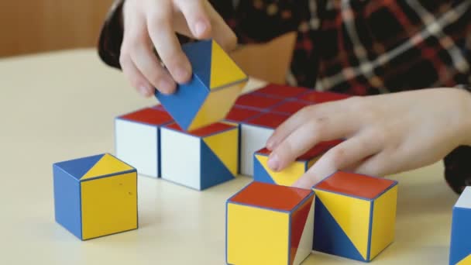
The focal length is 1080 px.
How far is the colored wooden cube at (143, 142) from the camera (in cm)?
81.6
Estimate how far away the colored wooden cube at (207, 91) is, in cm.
76.9
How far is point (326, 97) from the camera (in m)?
0.89
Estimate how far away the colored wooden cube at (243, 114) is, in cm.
83.8
